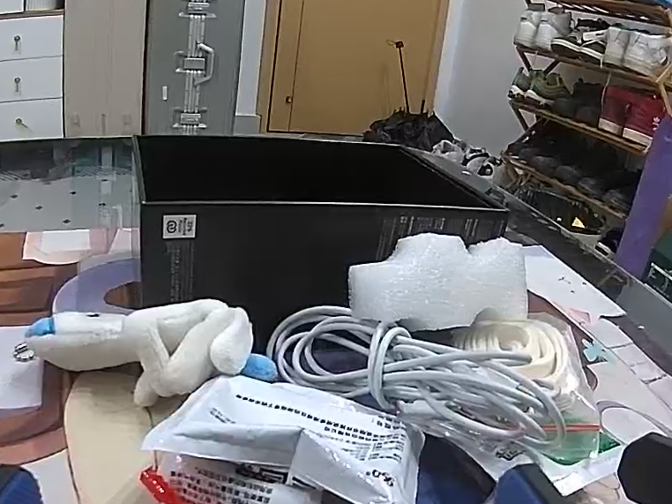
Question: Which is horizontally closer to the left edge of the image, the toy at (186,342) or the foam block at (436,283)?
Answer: The toy

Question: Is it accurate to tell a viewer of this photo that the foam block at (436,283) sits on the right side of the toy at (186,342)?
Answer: Yes

